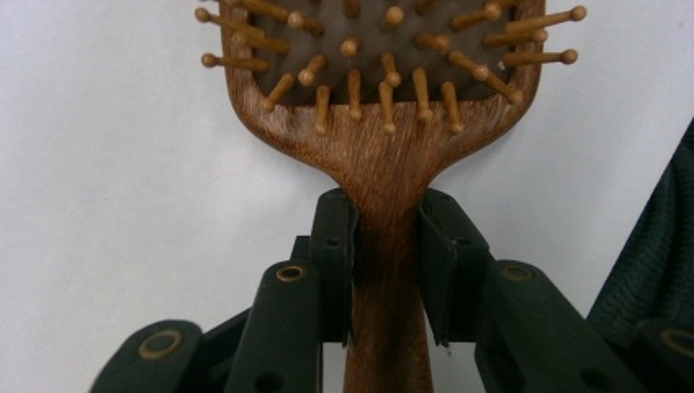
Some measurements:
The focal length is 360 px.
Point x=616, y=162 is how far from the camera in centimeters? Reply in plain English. It's about 10.8 centimeters away.
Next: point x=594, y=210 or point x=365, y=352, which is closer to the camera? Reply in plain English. Point x=365, y=352, by the look of it.
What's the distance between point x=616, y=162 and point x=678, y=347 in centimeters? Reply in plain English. roughly 7.1 centimeters
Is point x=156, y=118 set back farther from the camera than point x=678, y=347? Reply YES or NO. YES
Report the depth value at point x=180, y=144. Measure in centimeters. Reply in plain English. The depth is 11.0 centimeters.
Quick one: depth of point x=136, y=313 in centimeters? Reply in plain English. 11.6 centimeters, roughly.
